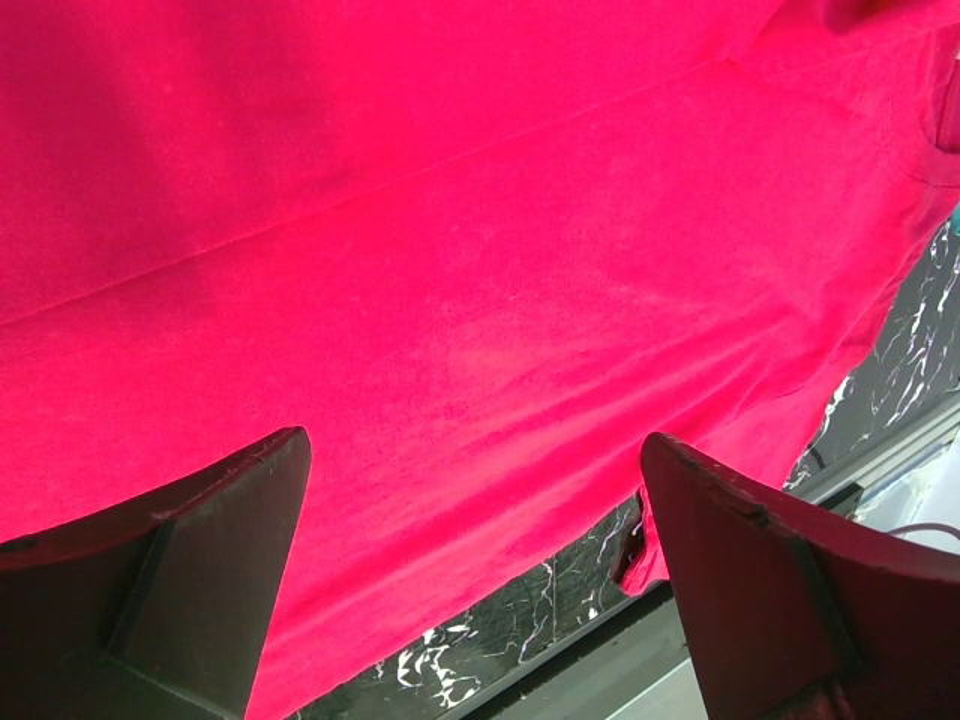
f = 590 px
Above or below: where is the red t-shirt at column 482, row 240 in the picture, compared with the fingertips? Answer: The red t-shirt at column 482, row 240 appears above the fingertips in the picture.
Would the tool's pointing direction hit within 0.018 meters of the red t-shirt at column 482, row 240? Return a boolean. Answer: true
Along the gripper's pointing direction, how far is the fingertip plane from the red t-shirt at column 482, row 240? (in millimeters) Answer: 92 millimeters along the approach axis.
